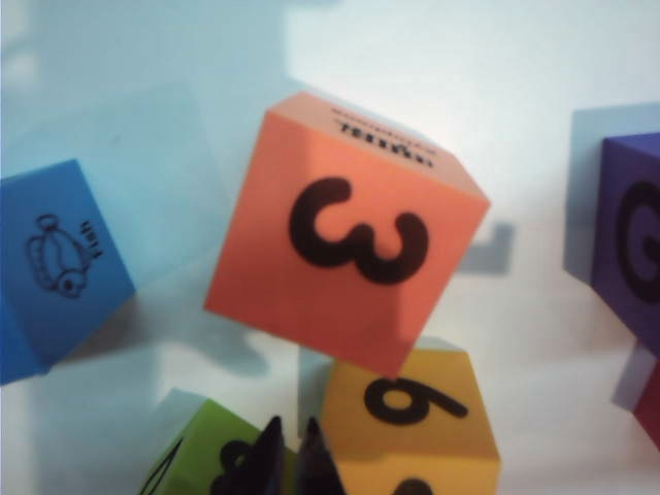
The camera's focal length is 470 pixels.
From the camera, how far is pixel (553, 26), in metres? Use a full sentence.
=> Pixel (553, 26) is at a depth of 0.130m.
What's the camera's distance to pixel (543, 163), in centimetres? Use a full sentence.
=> From the viewpoint of this photo, pixel (543, 163) is 14.4cm away.
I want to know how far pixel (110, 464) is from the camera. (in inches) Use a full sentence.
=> The depth of pixel (110, 464) is 8.1in.
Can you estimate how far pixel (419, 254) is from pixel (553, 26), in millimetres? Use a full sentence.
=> As the crow flies, pixel (553, 26) to pixel (419, 254) is 80mm.
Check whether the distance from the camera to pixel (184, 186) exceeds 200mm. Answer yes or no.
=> no
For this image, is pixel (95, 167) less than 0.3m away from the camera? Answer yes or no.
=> yes
